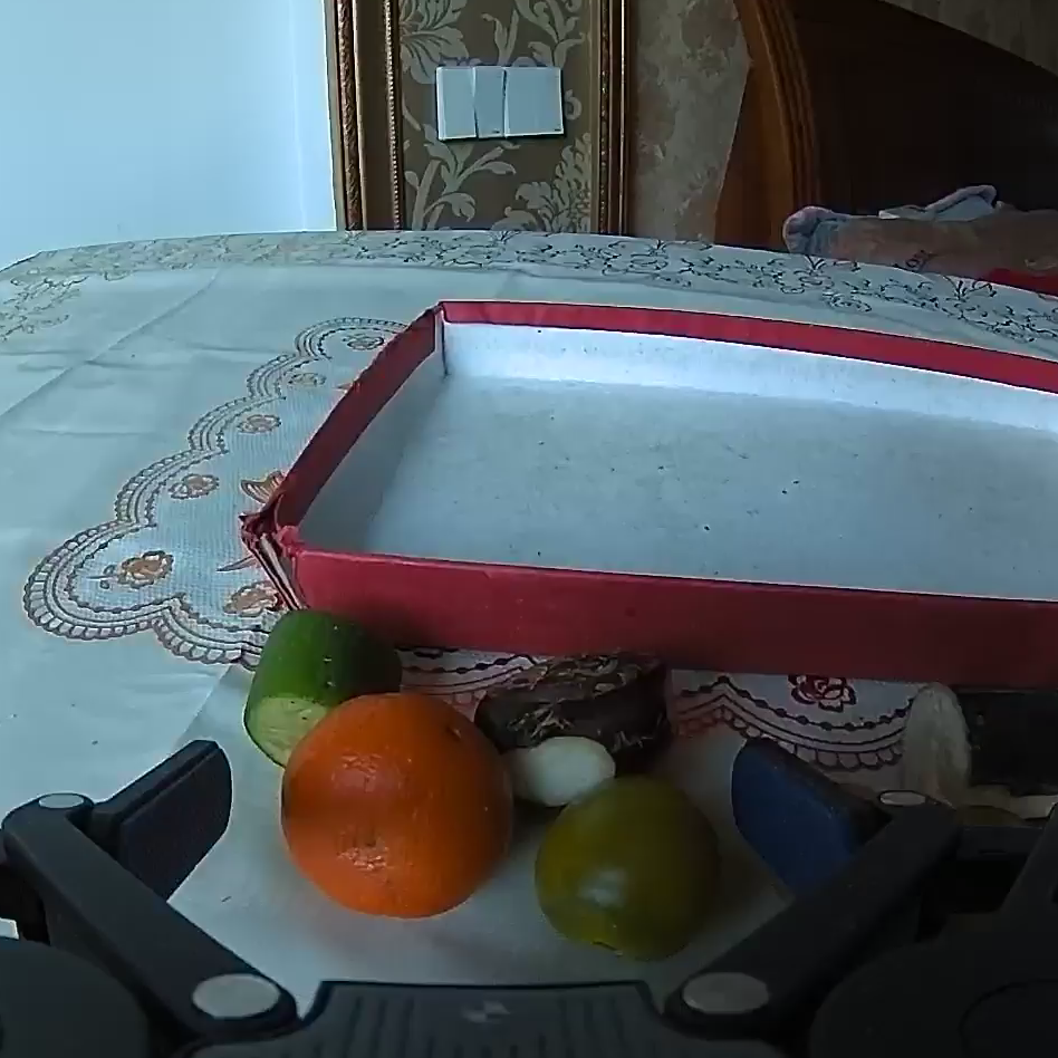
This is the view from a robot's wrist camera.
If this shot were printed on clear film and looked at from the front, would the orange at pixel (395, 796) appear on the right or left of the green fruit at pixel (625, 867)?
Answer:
left
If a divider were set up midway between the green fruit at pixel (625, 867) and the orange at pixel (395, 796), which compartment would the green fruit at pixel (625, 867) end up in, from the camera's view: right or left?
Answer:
right
